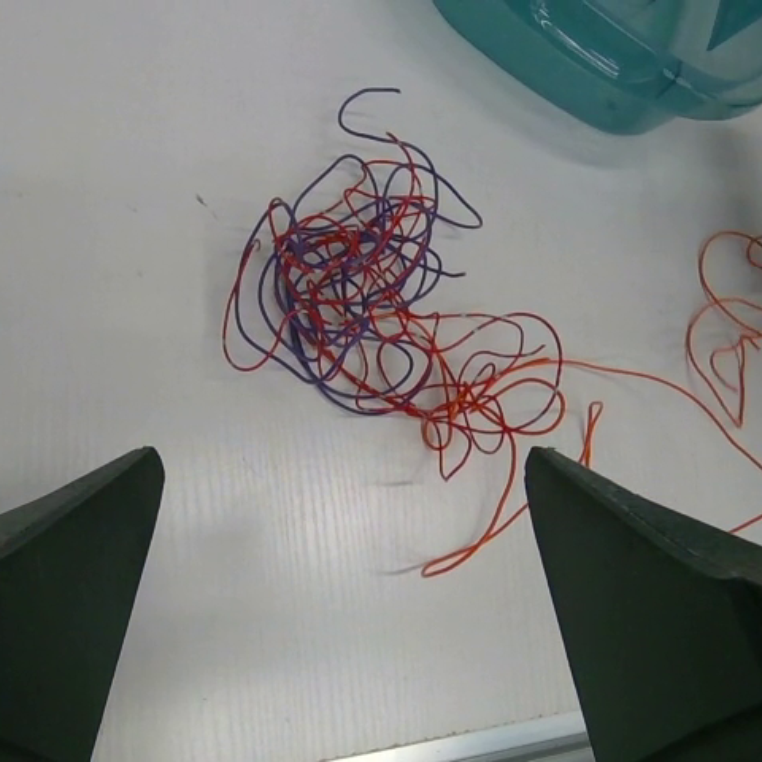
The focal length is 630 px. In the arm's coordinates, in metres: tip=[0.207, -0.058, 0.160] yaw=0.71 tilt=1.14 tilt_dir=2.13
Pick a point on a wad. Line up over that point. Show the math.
Wad: pixel (342, 275)
Where the gripper would land: (246, 498)
Error right in the image: about 0.046 m
Error up in the image: about 0.116 m
Image right, in the arm's axes = (cos(yaw), sin(yaw)) = (cos(0.71), sin(0.71)) = (0.758, 0.652)
Image up, in the arm's axes = (-sin(yaw), cos(yaw)) = (-0.652, 0.758)
Move = error right * image right + error up * image up = 0.046 * (0.758, 0.652) + 0.116 * (-0.652, 0.758) = (-0.041, 0.118) m
Target = tip + move = (0.207, -0.058) + (-0.041, 0.118) = (0.166, 0.060) m
Length of the move = sqrt((-0.041)^2 + 0.118^2) = 0.125 m
Already lined up (within 0.02 m)? 0.125 >= 0.02, so no
